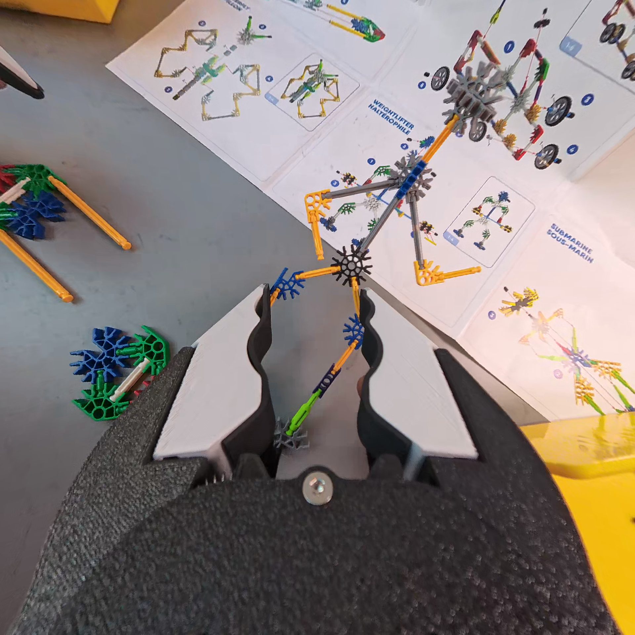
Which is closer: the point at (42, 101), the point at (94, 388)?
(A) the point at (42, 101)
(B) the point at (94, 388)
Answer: (B) the point at (94, 388)
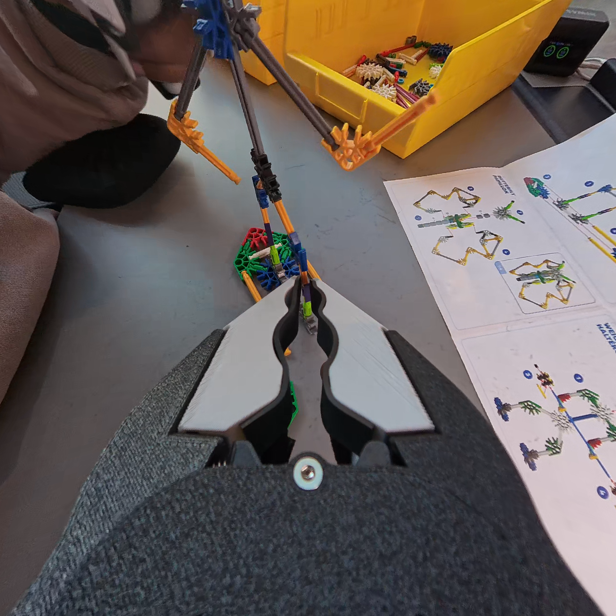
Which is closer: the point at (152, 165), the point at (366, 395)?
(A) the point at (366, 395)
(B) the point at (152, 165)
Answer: (A) the point at (366, 395)
